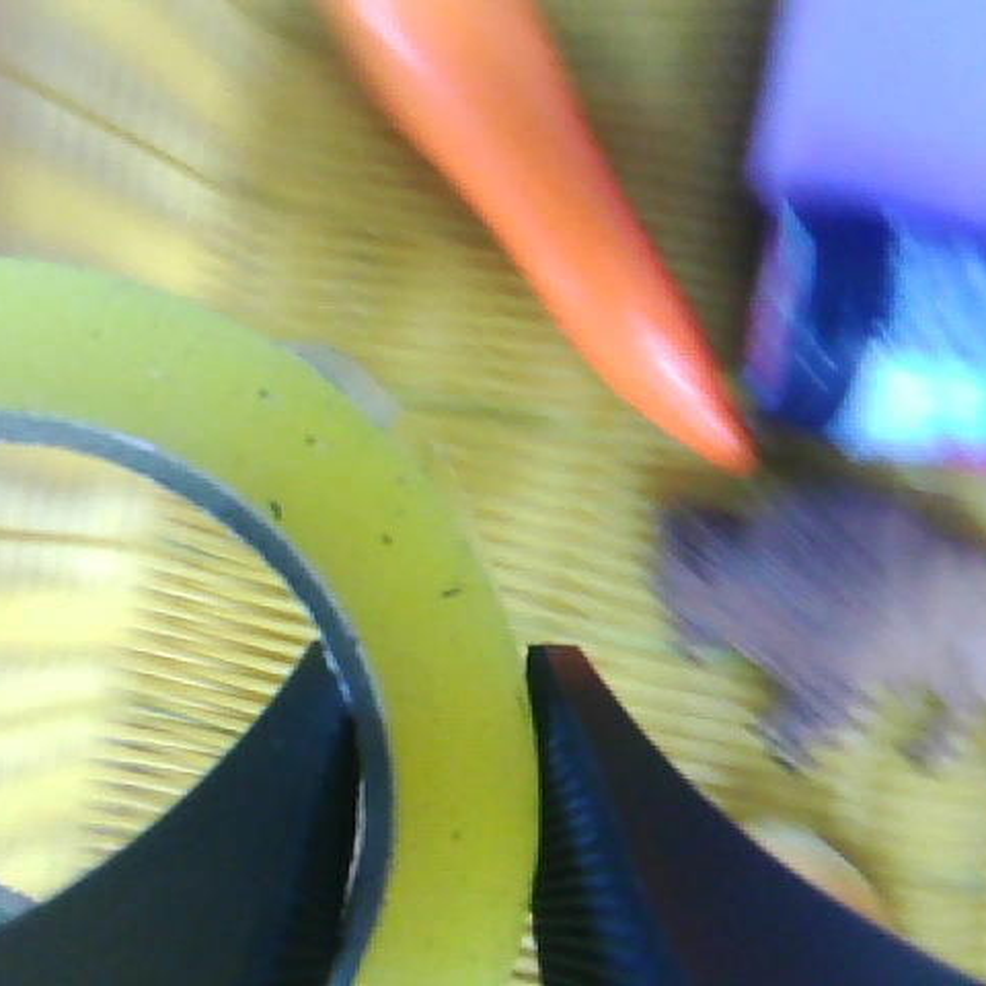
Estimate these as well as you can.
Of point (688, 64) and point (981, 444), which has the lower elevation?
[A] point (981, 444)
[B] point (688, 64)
B
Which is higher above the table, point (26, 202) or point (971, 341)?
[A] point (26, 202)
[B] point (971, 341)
A
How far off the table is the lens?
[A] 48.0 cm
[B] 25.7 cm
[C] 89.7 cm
B
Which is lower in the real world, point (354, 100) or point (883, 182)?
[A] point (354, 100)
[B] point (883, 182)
A
